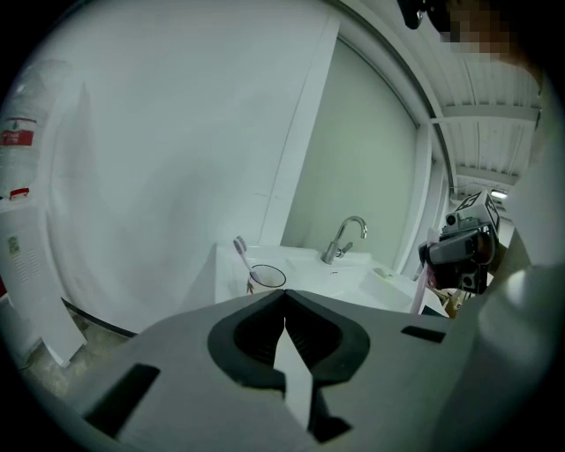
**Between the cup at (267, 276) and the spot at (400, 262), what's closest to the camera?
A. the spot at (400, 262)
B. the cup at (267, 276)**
B.

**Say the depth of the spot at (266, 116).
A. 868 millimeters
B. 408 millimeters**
B.

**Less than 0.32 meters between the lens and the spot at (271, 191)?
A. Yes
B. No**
B.

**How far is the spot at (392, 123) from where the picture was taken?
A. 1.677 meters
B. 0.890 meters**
B.

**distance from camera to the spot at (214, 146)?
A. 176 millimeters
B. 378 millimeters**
B.

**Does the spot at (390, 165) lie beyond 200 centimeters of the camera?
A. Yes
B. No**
B.

